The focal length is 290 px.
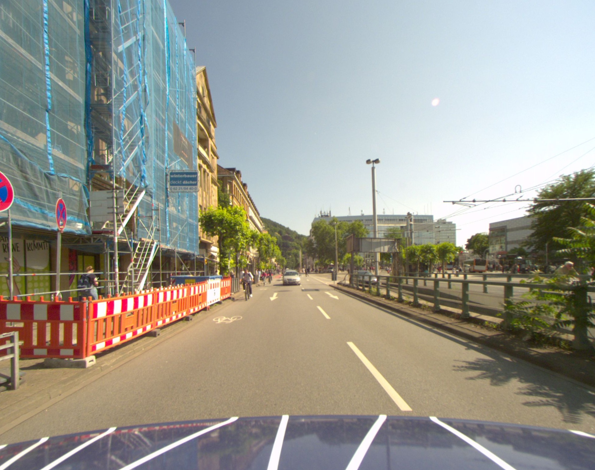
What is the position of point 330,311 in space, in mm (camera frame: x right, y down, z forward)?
(1177, 2841, 10464)

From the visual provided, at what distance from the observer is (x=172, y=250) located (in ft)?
48.6

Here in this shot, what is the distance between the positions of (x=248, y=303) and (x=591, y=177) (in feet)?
188

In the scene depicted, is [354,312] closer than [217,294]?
Yes

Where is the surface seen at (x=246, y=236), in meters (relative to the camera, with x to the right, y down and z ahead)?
(-4.21, 0.17, 23.24)

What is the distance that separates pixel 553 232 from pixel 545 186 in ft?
23.4

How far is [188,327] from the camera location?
8431 millimetres

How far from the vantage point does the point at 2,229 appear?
5556mm

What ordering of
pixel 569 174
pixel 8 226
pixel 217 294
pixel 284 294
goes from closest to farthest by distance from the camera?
1. pixel 8 226
2. pixel 217 294
3. pixel 284 294
4. pixel 569 174

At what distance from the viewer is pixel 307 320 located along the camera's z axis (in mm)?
8554

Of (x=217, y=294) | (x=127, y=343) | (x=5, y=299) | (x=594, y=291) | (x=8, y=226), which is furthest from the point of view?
(x=217, y=294)

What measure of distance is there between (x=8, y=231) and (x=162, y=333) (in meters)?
3.93

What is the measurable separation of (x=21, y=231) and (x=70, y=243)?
2.87m

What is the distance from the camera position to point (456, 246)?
4295cm

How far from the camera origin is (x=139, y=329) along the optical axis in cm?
584

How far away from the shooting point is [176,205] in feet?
51.6

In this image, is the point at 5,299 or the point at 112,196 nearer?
the point at 112,196

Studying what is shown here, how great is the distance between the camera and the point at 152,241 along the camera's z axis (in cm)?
1273

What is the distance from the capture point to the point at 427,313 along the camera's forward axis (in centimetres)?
921

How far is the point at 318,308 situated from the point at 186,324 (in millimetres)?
5008

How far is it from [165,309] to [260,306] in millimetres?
6199

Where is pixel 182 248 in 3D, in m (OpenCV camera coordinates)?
(-6.74, 0.81, 16.48)

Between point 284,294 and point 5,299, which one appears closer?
point 5,299
